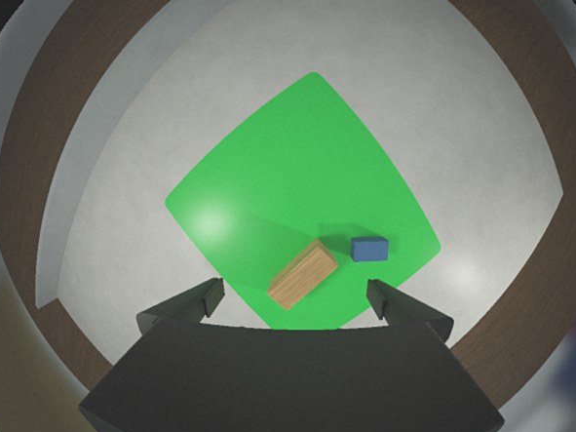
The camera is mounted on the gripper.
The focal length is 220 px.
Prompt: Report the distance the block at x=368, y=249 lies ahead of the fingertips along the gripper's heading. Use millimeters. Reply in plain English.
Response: The fingertips would draw even with the block at x=368, y=249 after a forward move of 226 mm.

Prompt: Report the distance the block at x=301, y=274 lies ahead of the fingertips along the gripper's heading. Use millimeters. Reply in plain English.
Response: The fingertips would draw even with the block at x=301, y=274 after a forward move of 203 mm.

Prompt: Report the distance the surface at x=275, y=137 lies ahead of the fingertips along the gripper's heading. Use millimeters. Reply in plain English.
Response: The fingertips would draw even with the surface at x=275, y=137 after a forward move of 257 mm.

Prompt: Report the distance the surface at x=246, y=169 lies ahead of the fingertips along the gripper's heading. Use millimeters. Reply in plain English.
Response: The fingertips would draw even with the surface at x=246, y=169 after a forward move of 259 mm.

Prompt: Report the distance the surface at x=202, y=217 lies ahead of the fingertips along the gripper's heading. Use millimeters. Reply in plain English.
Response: The fingertips would draw even with the surface at x=202, y=217 after a forward move of 261 mm.

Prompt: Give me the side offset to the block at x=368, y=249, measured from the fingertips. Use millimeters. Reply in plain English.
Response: Measured sideways from the fingers, the position of the block at x=368, y=249 is 117 mm right.

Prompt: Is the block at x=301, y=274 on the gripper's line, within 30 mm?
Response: no

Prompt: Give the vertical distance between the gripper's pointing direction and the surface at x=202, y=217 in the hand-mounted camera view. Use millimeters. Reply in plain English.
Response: In the gripper's frame, the surface at x=202, y=217 sits relative to its pointing line, up or down, at 11 mm up.

